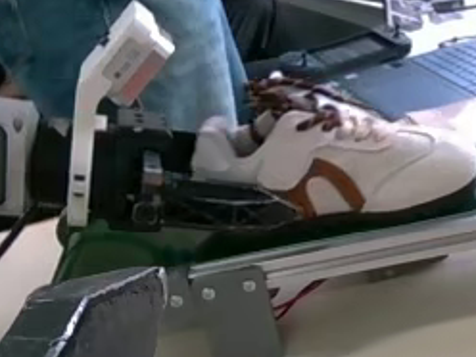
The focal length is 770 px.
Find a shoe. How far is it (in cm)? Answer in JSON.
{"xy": [313, 148], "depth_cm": 39.2}
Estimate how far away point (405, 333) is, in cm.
43.8
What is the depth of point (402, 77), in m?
0.948
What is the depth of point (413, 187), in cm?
40.5
